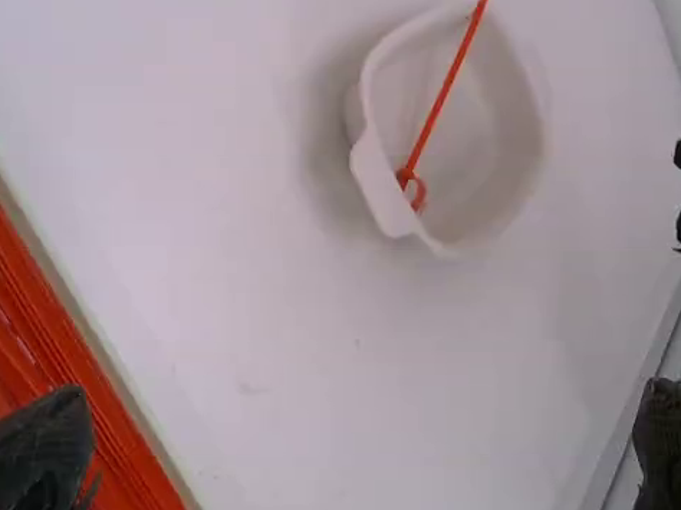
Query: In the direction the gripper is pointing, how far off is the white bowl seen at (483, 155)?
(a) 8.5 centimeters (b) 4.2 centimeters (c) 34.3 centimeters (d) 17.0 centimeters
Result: c
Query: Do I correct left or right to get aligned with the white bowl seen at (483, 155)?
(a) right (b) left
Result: a
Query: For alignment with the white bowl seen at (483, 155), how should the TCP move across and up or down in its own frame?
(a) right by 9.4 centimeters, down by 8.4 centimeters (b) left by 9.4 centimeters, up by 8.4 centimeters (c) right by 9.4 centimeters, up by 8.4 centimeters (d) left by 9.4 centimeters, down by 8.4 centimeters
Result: a
